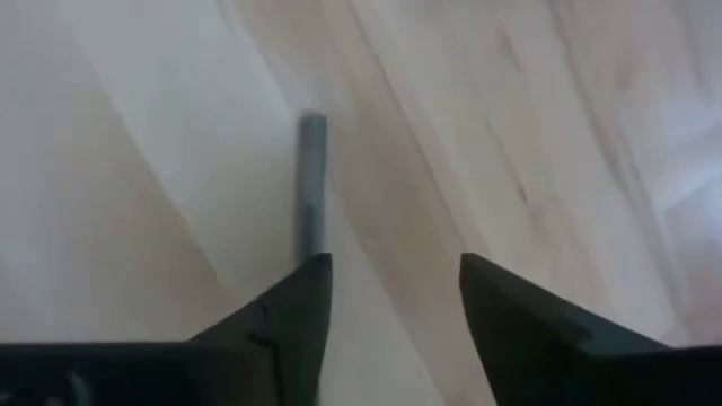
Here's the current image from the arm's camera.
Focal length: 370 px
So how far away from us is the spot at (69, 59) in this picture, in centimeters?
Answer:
The distance between the lens and the spot at (69, 59) is 9.6 centimeters.
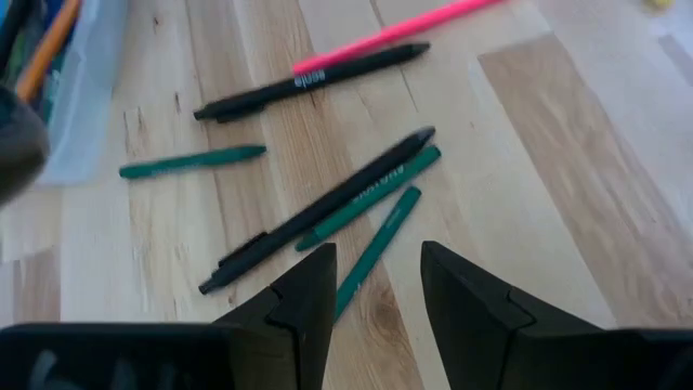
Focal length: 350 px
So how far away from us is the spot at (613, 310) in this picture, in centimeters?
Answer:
The distance between the lens and the spot at (613, 310) is 15.1 centimeters.
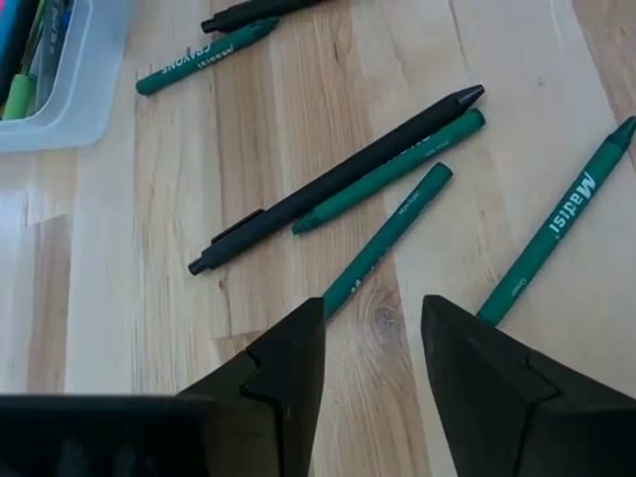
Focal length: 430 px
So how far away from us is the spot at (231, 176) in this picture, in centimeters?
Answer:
The distance between the lens and the spot at (231, 176) is 20.8 centimeters.
